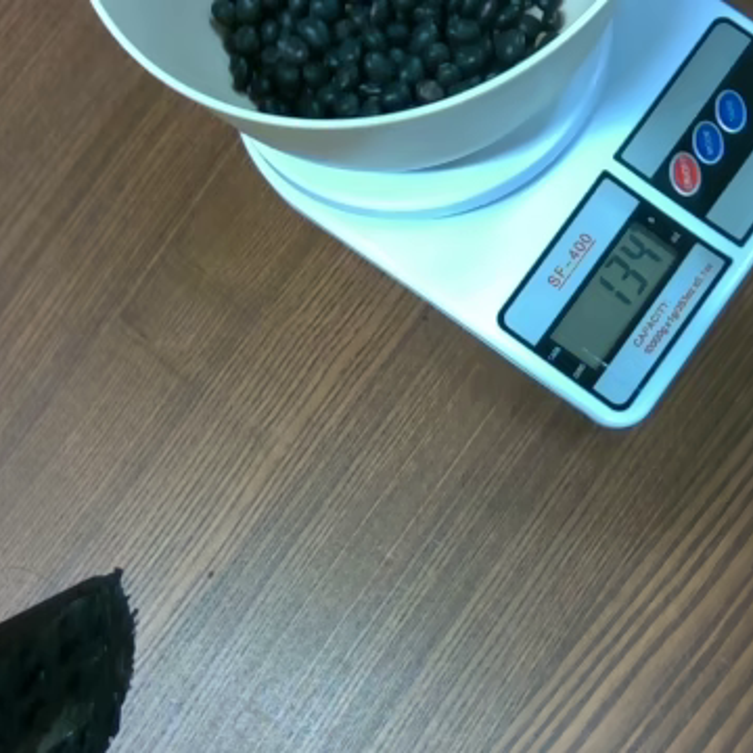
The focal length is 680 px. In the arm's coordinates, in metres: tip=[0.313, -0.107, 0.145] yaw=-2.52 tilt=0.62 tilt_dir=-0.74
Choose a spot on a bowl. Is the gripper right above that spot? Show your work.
Bowl: pixel (408, 139)
Spot straight below the gripper: (523, 535)
Error right in the picture ~ -0.024 m
Error up in the picture ~ 0.108 m
Picture right, in the arm's axes = (cos(yaw), sin(yaw)) = (cos(-2.52), sin(-2.52)) = (-0.813, -0.582)
Picture up, in the arm's axes = (-sin(yaw), cos(yaw)) = (0.582, -0.813)
Move = error right * picture right + error up * picture up = -0.024 * (-0.813, -0.582) + 0.108 * (0.582, -0.813) = (0.082, -0.074) m
New position = tip + move = (0.313, -0.107) + (0.082, -0.074) = (0.395, -0.181) m
Length of the move = sqrt(0.082**2 + (-0.074)**2) = 0.110 m
Lined up (within 0.02 m)? 0.110 >= 0.02, so no
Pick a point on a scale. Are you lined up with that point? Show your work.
Scale: pixel (580, 239)
Spot straight below the gripper: (523, 535)
Error right in the picture ~ 0.022 m
Error up in the picture ~ 0.104 m
Picture right, in the arm's axes = (cos(yaw), sin(yaw)) = (cos(-2.52), sin(-2.52)) = (-0.813, -0.582)
Picture up, in the arm's axes = (-sin(yaw), cos(yaw)) = (0.582, -0.813)
Move = error right * picture right + error up * picture up = 0.022 * (-0.813, -0.582) + 0.104 * (0.582, -0.813) = (0.043, -0.097) m
New position = tip + move = (0.313, -0.107) + (0.043, -0.097) = (0.356, -0.204) m
Length of the move = sqrt(0.043**2 + (-0.097)**2) = 0.106 m
Lined up (within 0.02 m)? 0.106 >= 0.02, so no
